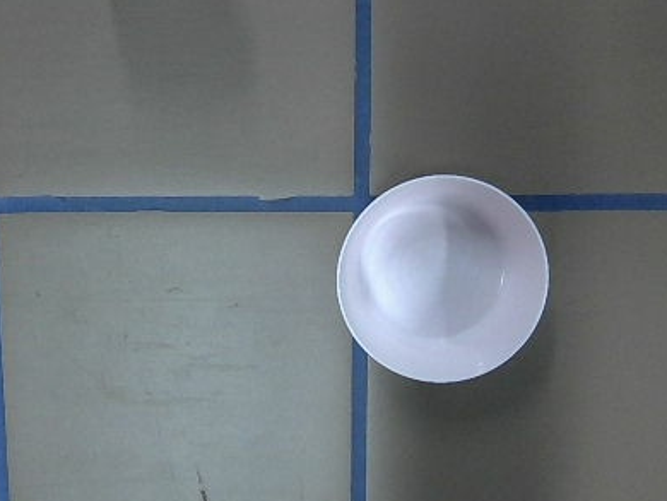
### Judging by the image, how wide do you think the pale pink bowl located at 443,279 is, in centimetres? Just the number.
11.9

